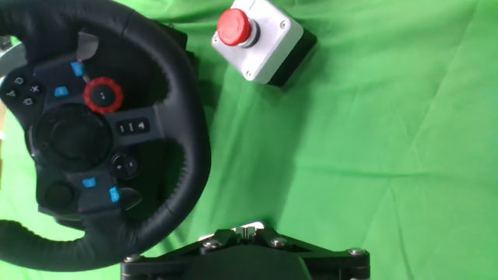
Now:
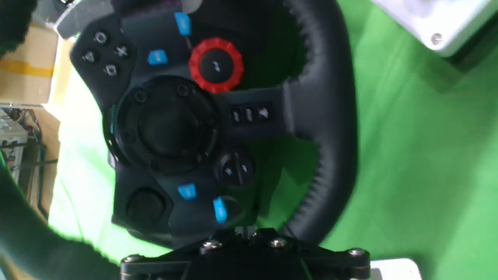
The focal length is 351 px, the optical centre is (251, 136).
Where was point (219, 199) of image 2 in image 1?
[114, 187]
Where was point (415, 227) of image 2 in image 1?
[264, 200]
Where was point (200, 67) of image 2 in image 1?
[91, 97]
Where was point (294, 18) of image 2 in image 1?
[156, 63]
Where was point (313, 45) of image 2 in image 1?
[170, 80]
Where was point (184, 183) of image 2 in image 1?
[87, 177]
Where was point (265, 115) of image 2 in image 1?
[142, 127]
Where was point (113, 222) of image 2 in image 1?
[39, 210]
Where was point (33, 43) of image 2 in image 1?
out of view
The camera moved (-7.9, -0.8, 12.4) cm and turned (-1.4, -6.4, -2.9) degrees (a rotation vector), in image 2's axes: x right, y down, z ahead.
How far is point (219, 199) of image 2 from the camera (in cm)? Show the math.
In image 1: (114, 187)
Lens distortion: small
Without the rotation = (114, 187) rotated by (1.4, 6.4, 2.9) degrees = (156, 171)
Disparity in x = 156 - 219 = -63 px
Pixels from centre = 156 - 251 = -95 px
Depth = (focal length * move right - pixels from centre * move ahead) / disparity = (351 * (-7.9) - (-95) * 12.4) / (-63) = (-2772.9 - (-1178)) / (-63) = -1594.9 / (-63) = 25.3 cm
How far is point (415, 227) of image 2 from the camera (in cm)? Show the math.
In image 1: (264, 200)
Lens distortion: small
Without the rotation = (264, 200) rotated by (1.4, 6.4, 2.9) degrees = (300, 193)
Disparity in x = 300 - 415 = -115 px
Pixels from centre = 300 - 251 = 49 px
Depth = (focal length * move right - pixels from centre * move ahead) / disparity = (351 * (-7.9) - 49 * 12.4) / (-115) = (-2772.9 - 607.6) / (-115) = -3380.5 / (-115) = 29.4 cm
